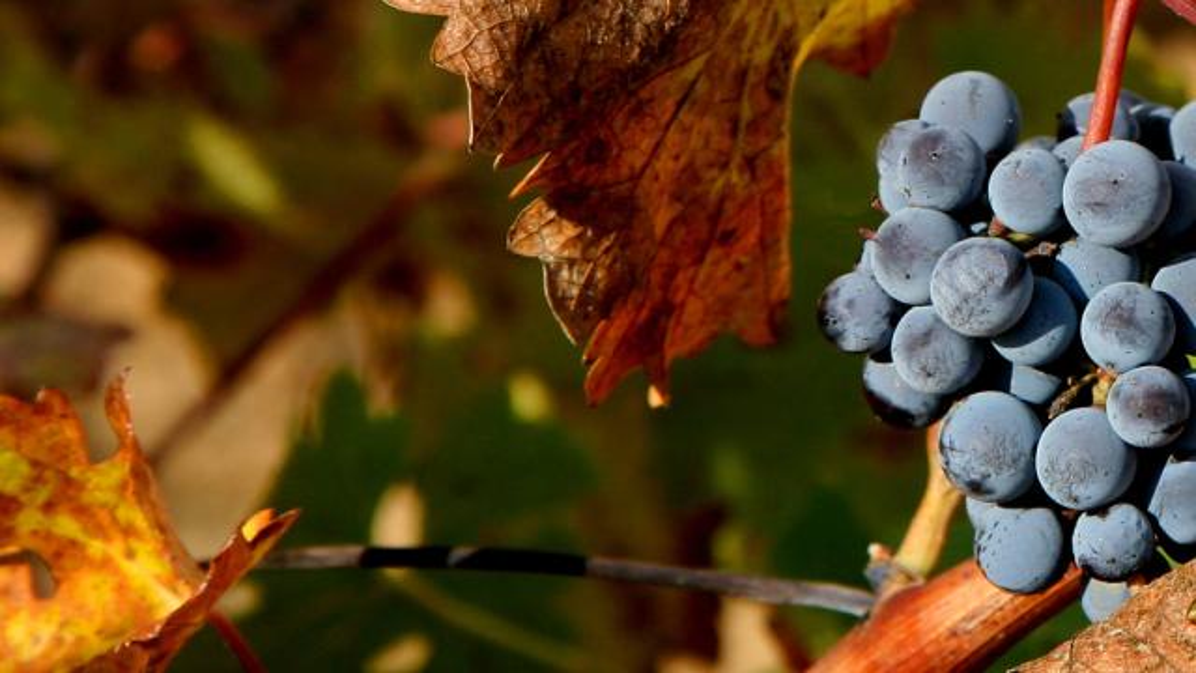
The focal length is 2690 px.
Input: Width across the blue grape seen at (989, 445), please. Answer in a sentence.
Output: The blue grape seen at (989, 445) is approximately 0.013 m in width.
